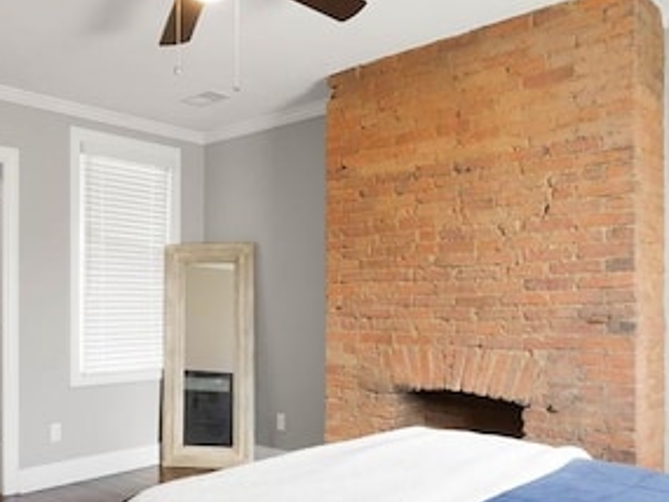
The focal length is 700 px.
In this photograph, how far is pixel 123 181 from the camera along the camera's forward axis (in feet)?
15.7

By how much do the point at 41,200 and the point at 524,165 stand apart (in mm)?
2812

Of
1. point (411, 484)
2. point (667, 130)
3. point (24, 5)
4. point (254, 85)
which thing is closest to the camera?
point (411, 484)

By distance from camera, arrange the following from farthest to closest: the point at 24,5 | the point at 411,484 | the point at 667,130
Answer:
1. the point at 667,130
2. the point at 24,5
3. the point at 411,484

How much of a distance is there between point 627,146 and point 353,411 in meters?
1.86

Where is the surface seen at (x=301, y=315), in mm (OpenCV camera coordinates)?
(-248, 442, 4757)

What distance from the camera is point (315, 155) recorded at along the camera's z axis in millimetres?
4774

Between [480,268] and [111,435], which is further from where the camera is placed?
[111,435]

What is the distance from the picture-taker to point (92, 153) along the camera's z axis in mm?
4569

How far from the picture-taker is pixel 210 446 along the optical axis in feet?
15.7

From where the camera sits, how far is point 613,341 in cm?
321

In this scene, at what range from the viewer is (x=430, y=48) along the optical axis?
3.80m

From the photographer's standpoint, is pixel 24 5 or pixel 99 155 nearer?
pixel 24 5

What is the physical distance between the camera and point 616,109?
3282 mm

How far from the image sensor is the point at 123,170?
480 centimetres

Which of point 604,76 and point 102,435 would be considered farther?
point 102,435

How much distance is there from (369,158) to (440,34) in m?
0.71

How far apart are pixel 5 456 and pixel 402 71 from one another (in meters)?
3.18

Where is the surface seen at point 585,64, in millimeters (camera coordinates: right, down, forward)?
(1051, -800, 3356)

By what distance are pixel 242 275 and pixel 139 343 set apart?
2.91 ft

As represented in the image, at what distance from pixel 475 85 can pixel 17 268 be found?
2.79 meters

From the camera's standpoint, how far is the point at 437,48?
3771mm

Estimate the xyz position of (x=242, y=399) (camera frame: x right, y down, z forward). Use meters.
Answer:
(-0.65, 1.04, 4.78)
